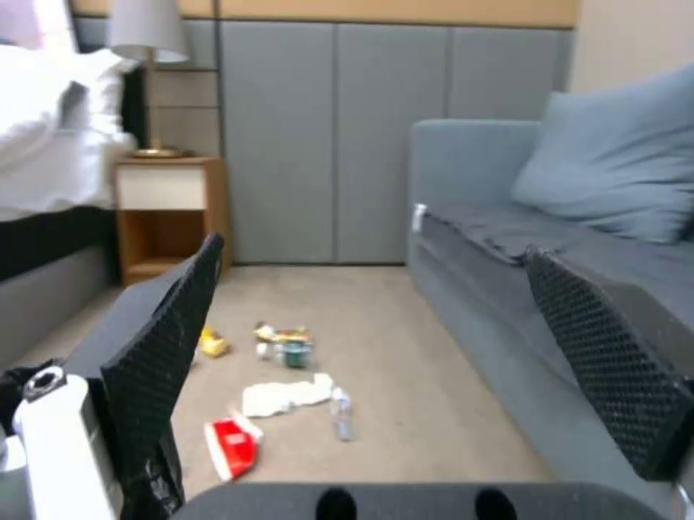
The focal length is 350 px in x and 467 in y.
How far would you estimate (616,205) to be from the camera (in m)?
1.010

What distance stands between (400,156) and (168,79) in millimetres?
1158

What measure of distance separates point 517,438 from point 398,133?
128.7 centimetres

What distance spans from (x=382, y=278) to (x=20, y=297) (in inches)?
53.36

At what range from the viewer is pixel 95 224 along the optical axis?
142.6 centimetres

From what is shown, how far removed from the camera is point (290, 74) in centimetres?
170.4

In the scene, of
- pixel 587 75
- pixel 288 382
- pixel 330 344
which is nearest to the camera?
pixel 288 382

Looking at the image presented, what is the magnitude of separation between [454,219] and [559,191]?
1.252ft

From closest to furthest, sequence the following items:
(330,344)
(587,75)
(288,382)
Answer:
(288,382)
(330,344)
(587,75)

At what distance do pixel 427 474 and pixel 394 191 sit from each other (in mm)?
1303

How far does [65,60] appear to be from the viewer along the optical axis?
59.15 inches

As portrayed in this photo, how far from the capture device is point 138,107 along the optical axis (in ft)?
5.495

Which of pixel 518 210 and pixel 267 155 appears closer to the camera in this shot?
pixel 518 210

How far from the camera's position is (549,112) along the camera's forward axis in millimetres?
1438

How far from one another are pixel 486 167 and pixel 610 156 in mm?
563

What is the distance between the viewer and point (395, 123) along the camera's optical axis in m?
1.790

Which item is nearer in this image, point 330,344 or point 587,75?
point 330,344

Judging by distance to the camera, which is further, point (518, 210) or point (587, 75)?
point (587, 75)

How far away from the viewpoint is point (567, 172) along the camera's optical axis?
1.195m

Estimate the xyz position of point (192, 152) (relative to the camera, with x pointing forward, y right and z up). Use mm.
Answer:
(1724, -760, 400)

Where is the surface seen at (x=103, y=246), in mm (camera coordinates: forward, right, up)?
(1507, -1053, 49)

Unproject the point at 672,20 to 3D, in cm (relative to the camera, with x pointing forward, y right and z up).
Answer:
(123.4, 114.0, 63.8)

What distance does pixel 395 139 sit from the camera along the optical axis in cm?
180.8
